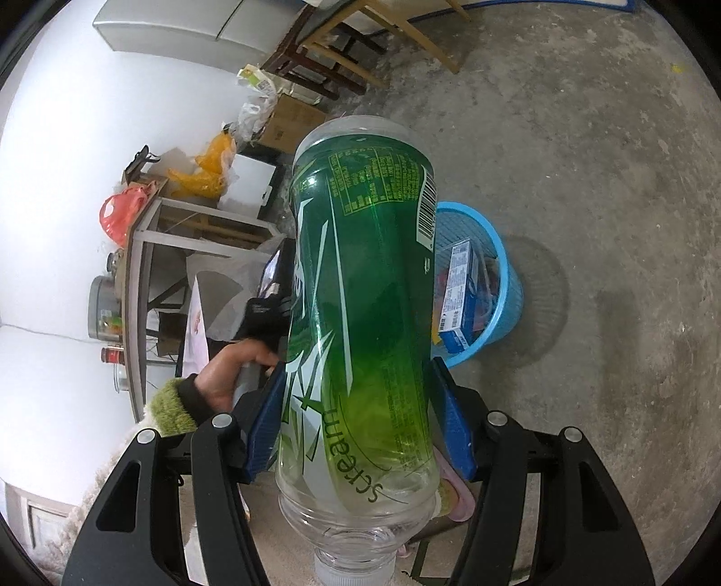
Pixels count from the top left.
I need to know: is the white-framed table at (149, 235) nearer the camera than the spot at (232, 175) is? yes
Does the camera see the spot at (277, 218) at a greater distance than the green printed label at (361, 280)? yes
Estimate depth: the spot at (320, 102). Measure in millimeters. 1225 mm
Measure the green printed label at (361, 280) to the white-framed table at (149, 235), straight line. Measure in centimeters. 93.9 cm
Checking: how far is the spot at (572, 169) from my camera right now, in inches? 14.8 in
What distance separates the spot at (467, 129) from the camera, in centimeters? 57.7 cm
